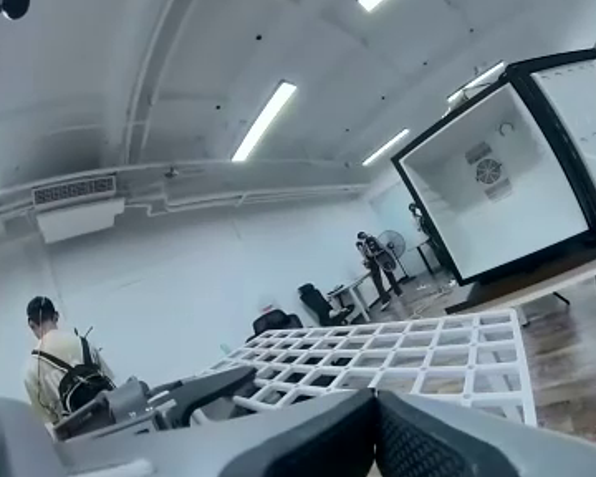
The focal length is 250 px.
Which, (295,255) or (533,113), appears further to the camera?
(295,255)

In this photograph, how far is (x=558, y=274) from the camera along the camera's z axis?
368 millimetres

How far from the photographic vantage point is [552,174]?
0.481 meters

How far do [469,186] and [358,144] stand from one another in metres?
5.268

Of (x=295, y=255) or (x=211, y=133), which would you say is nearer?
(x=211, y=133)

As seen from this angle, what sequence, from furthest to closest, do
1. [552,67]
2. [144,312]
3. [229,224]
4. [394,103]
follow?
1. [394,103]
2. [229,224]
3. [144,312]
4. [552,67]

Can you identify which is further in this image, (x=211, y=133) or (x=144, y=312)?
(x=211, y=133)

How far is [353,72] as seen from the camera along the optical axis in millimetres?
3469

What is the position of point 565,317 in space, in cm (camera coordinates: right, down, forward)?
(163.5, 46.7, 92.3)

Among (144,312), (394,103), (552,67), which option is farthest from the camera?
(394,103)

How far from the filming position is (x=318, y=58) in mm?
3061

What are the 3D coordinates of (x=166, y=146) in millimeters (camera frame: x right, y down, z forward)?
(-1847, -1259, 3430)

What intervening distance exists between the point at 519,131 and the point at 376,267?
363.7cm

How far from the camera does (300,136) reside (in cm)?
468.4

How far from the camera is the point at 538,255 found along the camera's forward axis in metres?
0.425

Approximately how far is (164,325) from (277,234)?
88.71 inches

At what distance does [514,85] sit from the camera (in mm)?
399

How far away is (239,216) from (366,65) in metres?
3.088

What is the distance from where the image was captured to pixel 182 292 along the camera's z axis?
10.859 feet

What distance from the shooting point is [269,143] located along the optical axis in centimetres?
448.5

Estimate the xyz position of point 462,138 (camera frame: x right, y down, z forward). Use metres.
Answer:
(0.475, -0.324, 0.627)

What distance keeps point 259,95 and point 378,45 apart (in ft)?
5.900

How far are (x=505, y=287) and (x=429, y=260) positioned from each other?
474.0cm
